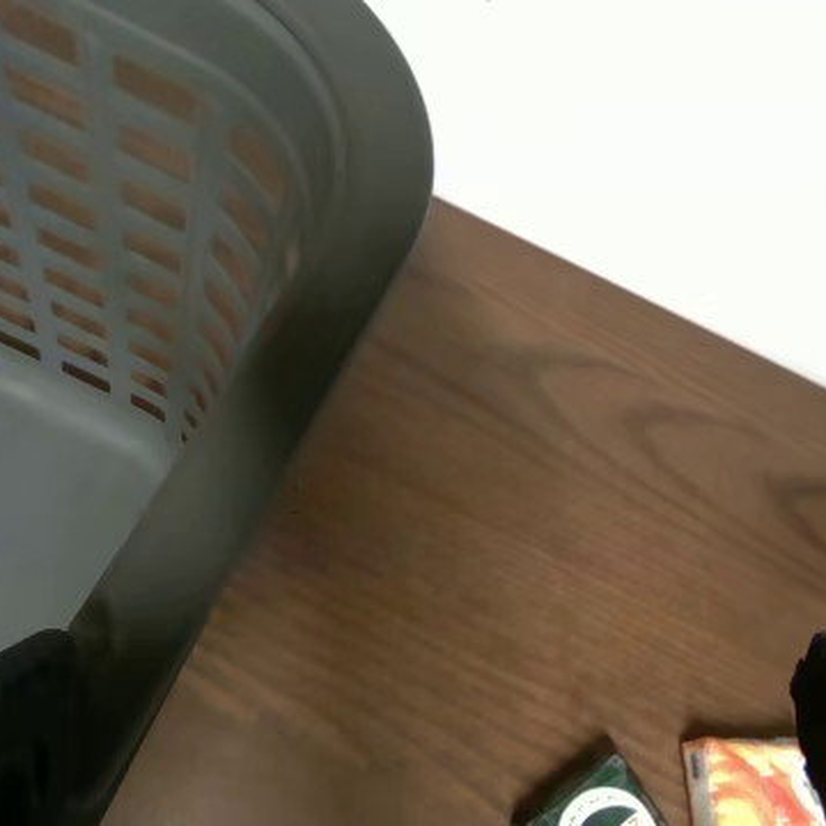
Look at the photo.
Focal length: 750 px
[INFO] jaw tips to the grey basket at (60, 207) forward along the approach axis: 19.2 cm
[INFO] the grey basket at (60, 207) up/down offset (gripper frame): up: 2.3 cm
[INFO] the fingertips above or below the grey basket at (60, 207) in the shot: below
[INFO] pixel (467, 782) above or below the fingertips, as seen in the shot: below
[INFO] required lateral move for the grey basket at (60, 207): left
